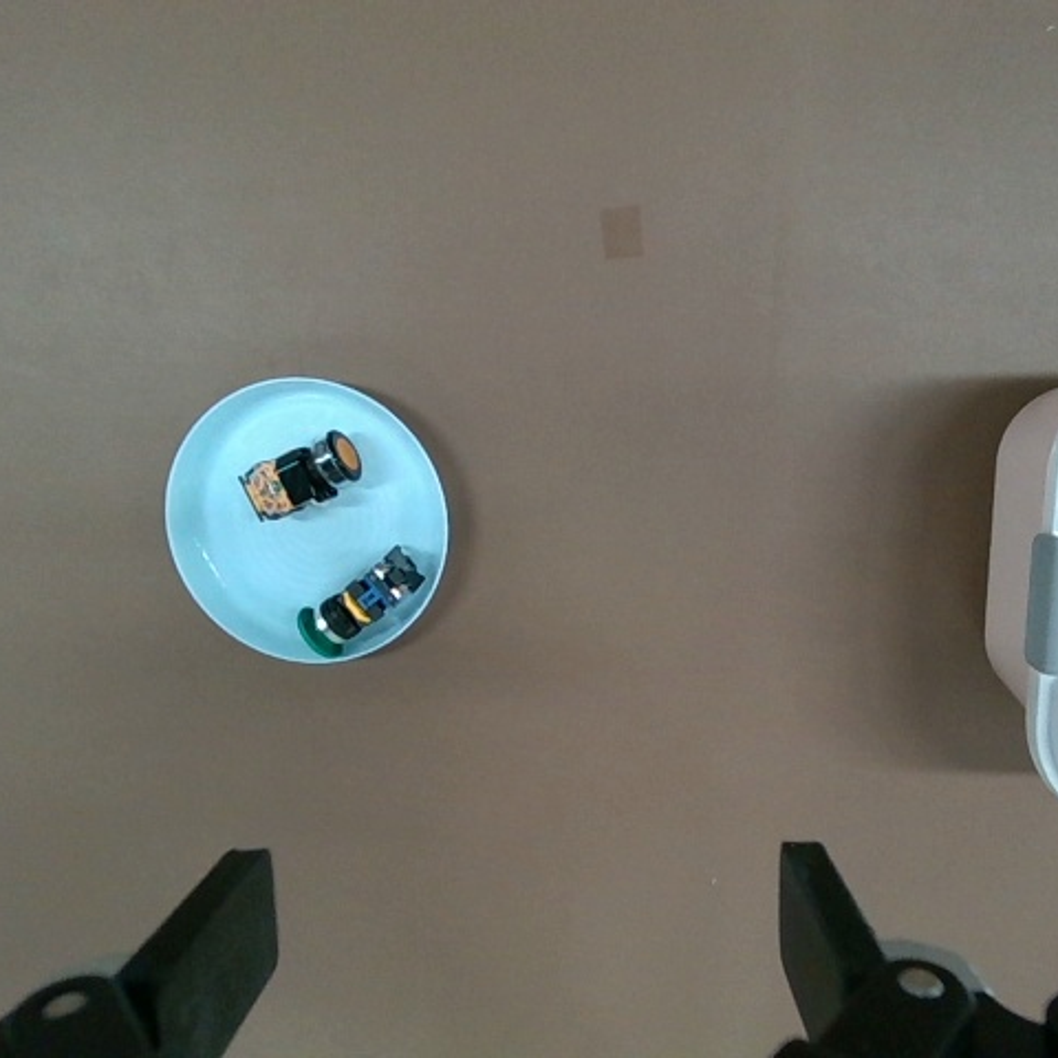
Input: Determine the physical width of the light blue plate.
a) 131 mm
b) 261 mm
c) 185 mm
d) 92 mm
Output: c
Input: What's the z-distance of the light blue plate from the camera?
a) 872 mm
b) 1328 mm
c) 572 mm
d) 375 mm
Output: c
